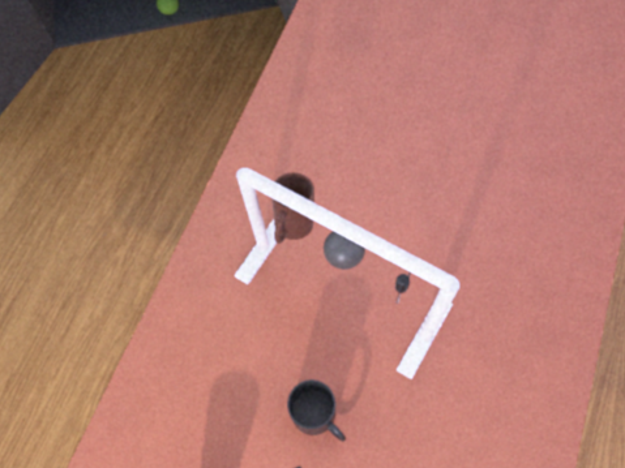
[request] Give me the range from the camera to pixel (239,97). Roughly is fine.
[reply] Approx. 2190 millimeters.
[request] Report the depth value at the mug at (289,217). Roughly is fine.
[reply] Approx. 978 millimeters.
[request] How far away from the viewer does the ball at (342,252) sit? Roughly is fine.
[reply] Approx. 926 millimeters.
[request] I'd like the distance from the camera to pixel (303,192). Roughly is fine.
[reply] Approx. 1023 millimeters.
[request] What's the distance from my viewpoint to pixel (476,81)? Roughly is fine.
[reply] Approx. 1345 millimeters.
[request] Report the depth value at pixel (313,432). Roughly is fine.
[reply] Approx. 1005 millimeters.
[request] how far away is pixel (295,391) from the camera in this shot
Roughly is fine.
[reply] Approx. 1016 millimeters.
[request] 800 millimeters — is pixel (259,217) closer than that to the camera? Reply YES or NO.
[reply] NO.
